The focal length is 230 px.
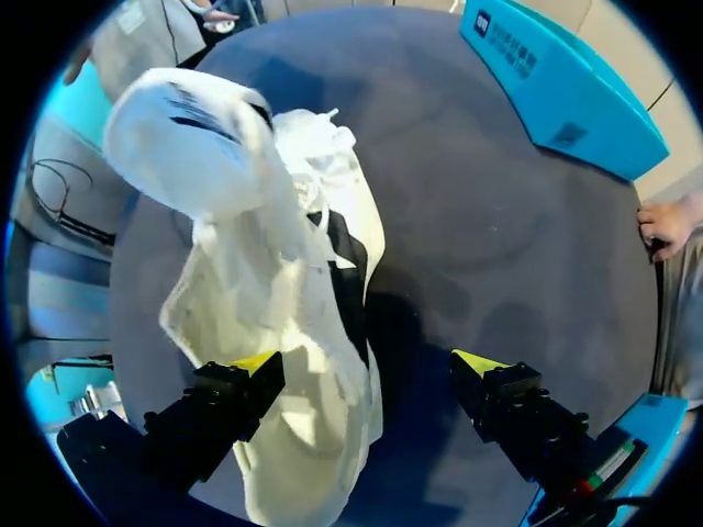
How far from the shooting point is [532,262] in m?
0.18

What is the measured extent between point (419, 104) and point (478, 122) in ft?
0.24

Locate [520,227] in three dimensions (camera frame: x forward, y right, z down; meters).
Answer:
(0.184, 0.146, -0.040)

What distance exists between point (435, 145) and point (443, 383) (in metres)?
0.22

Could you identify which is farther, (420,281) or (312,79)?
(312,79)

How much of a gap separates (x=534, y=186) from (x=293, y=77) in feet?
1.14

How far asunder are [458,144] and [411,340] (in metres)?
0.20

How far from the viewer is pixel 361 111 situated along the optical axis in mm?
214

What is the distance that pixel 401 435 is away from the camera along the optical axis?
15.9 centimetres

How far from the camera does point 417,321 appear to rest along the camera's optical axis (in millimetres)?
175

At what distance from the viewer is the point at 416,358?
0.17 m

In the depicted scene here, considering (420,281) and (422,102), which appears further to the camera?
(422,102)

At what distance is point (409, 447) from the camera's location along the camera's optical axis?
15.6 cm

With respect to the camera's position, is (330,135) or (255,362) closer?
(255,362)

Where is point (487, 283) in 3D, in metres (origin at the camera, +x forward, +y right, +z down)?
(0.177, 0.101, 0.011)

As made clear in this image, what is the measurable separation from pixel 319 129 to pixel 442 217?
0.490 ft

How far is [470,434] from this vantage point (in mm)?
154

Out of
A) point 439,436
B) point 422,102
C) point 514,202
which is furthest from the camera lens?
point 422,102

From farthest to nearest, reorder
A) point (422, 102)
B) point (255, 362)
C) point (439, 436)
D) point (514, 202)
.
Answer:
1. point (422, 102)
2. point (514, 202)
3. point (439, 436)
4. point (255, 362)

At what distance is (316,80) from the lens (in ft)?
0.75

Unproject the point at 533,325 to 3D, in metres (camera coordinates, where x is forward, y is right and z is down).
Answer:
(0.168, 0.152, 0.051)

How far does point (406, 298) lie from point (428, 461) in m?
0.16

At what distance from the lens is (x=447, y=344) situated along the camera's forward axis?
170mm
